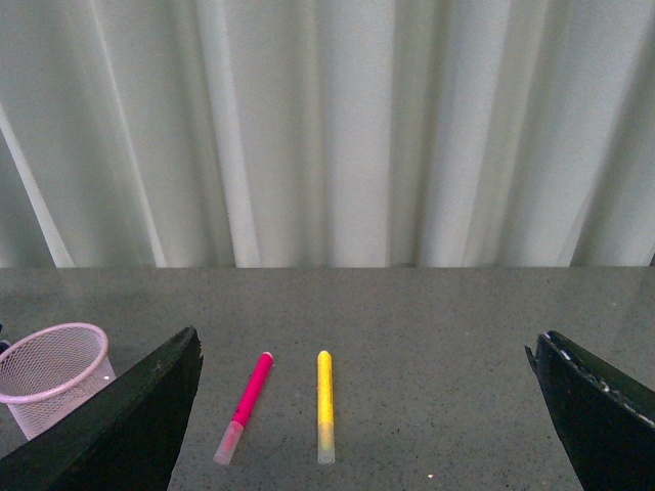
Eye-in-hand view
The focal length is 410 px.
Q: If this image were projected onto a thin screen and watched from in front of the screen, would the pink pen at [223, 454] appear to the right or left of the yellow marker at [325, 408]?
A: left
Q: Approaching the pink pen at [223, 454] to sweep it apart from the yellow marker at [325, 408]: come at it from the right or left, in camera terms?
A: right
